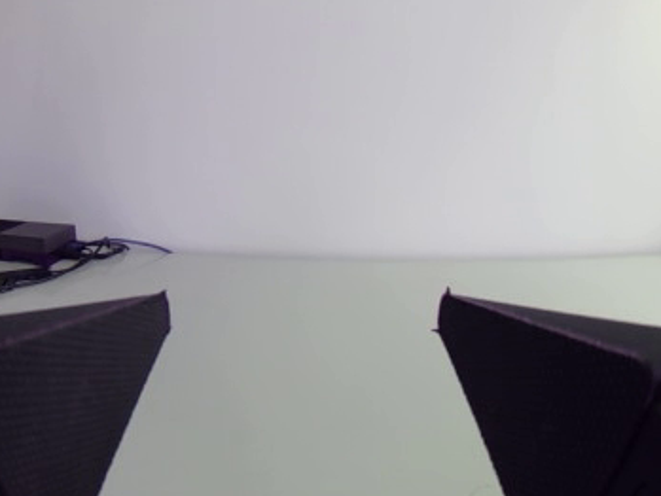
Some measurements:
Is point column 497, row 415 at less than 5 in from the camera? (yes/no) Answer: yes
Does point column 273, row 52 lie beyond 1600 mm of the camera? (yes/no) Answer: no
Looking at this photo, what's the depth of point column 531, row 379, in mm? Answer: about 75 mm
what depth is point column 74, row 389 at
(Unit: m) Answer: about 0.067 m
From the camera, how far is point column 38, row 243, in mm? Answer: about 648 mm
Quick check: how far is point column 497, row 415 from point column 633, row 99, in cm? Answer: about 94.6 cm
